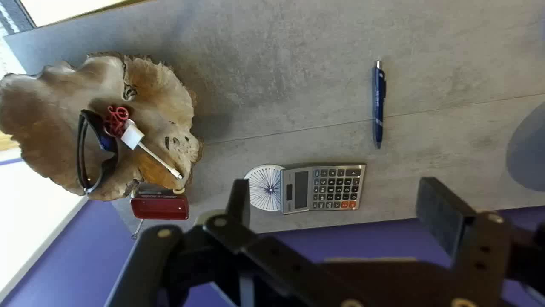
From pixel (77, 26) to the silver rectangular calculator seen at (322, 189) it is 440 millimeters.
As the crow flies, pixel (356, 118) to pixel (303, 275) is 424 millimeters.
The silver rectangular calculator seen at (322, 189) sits 540 millimeters from the camera.
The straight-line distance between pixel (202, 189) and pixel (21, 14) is 383 millimeters.
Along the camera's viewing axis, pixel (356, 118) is 479 millimeters out.
